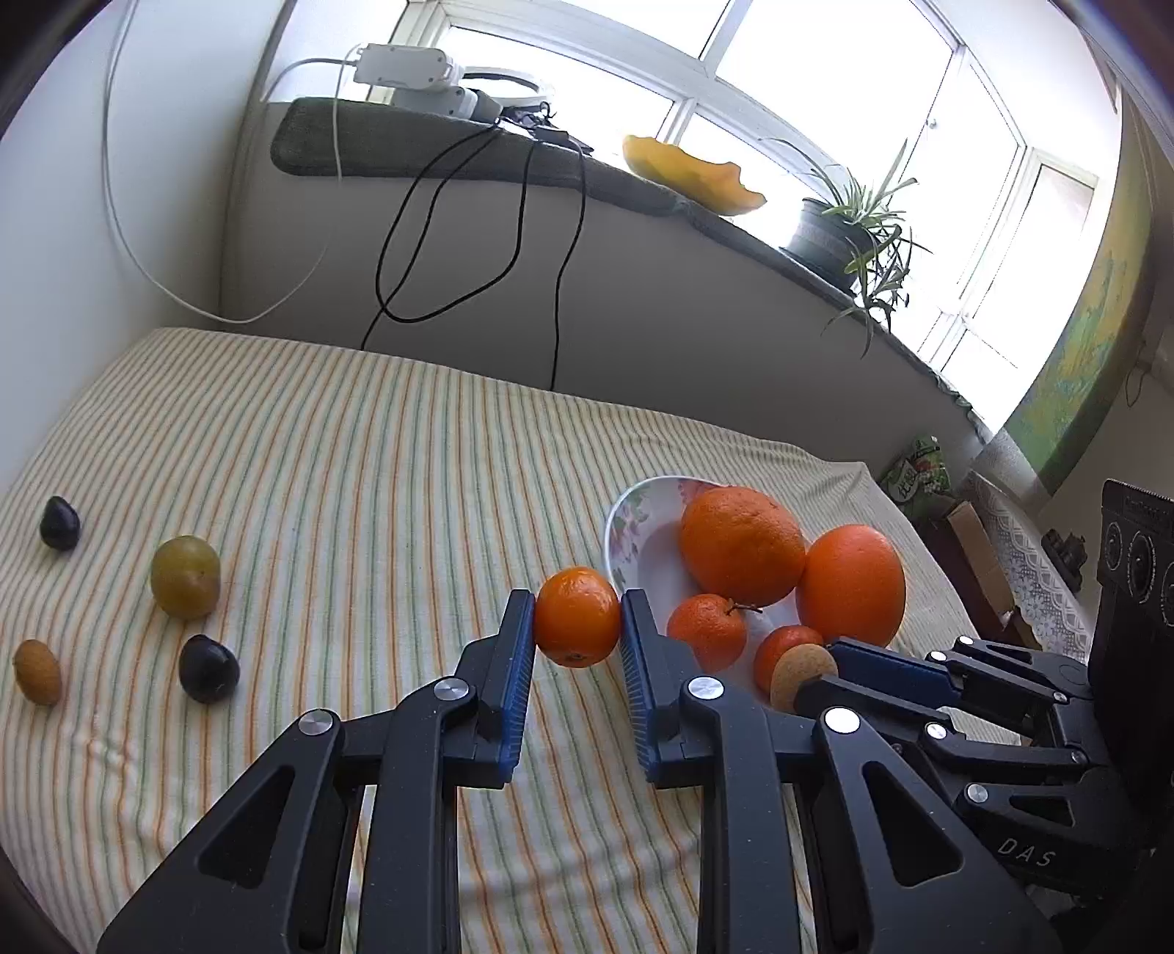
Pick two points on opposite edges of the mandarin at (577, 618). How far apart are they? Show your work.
Real span ≈ 2.7 cm
Edges: (577, 566), (577, 668)
Apparent span = 668 - 566 = 102 px
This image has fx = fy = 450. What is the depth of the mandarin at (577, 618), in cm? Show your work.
Depth = focal length × real span / apparent span = 450 × 2.7 / 102 = 11.9 cm
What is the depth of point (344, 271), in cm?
35.9
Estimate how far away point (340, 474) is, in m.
0.21
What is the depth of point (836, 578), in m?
0.20
